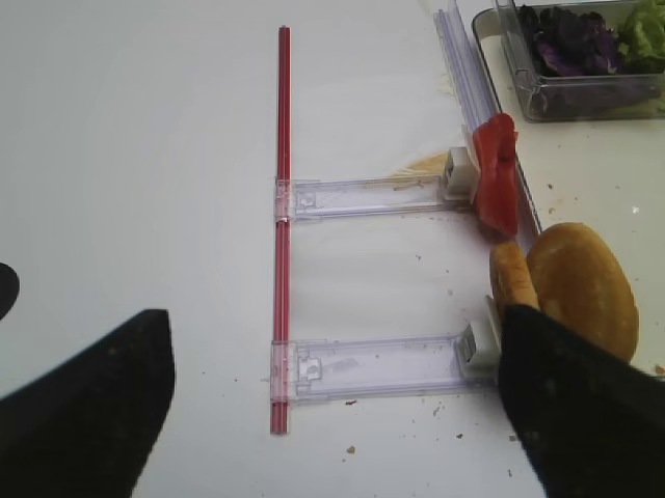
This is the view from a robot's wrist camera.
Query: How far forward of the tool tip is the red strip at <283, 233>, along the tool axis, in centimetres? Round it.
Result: Around 26 centimetres.
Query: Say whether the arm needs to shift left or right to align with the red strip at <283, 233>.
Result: Left.
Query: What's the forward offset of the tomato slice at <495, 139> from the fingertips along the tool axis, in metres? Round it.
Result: Around 0.25 metres.
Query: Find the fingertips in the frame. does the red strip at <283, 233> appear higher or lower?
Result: Higher.
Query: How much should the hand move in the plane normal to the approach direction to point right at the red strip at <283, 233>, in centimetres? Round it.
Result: 4 centimetres left; 8 centimetres down.
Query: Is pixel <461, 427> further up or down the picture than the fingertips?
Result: Down.
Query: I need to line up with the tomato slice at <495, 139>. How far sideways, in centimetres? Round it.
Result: 11 centimetres right.
